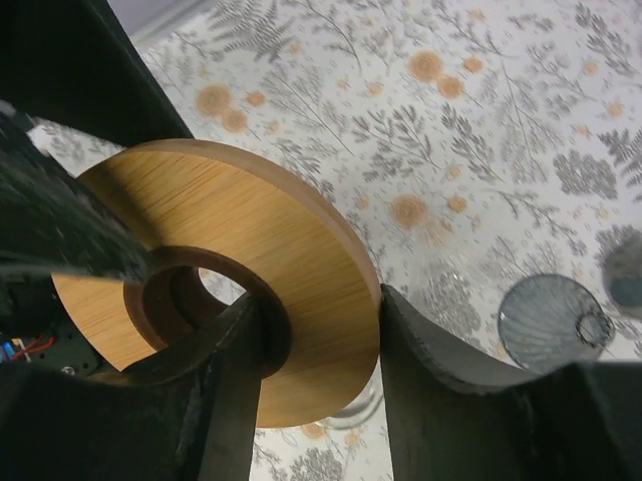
depth from camera for point x=297, y=24
Tell me briefly. Roughly 0.499 m.
How far is point x=134, y=87 away from point x=512, y=208? Tell me briefly. It's about 0.408 m.
So how far away from us is point x=161, y=280 in this picture? Tell me briefly. It's 0.140 m away.
